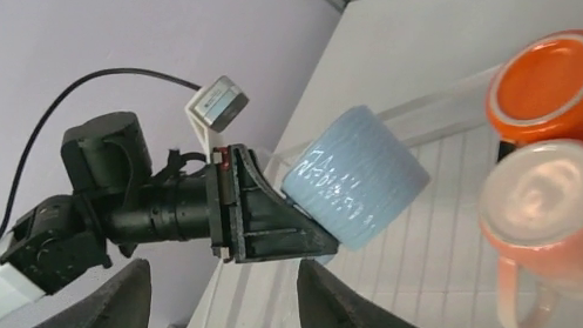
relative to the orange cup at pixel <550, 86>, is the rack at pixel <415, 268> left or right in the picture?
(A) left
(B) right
A
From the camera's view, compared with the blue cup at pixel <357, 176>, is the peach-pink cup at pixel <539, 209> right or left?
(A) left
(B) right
B
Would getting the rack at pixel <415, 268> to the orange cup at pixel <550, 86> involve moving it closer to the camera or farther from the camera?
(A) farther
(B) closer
B
